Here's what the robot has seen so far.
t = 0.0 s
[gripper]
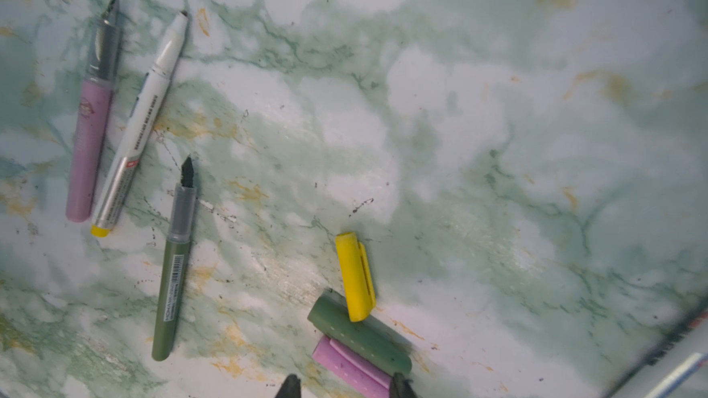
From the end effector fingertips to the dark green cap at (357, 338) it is 1.7 inches.
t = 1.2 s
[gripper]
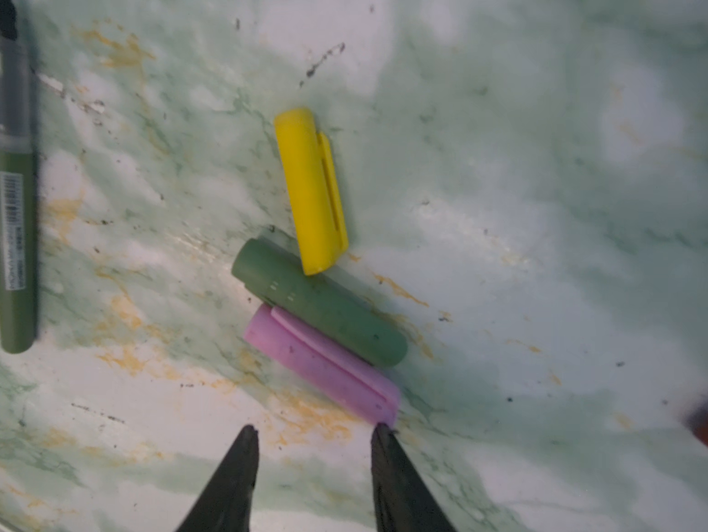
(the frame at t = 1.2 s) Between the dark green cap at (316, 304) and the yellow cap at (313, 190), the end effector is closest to the dark green cap.
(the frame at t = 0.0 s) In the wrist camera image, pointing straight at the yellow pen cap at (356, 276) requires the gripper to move up.
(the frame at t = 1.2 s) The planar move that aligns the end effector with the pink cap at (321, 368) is 0.2 inches to the right and 0.6 inches up.
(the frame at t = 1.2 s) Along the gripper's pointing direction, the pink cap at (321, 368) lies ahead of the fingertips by 0.5 inches.
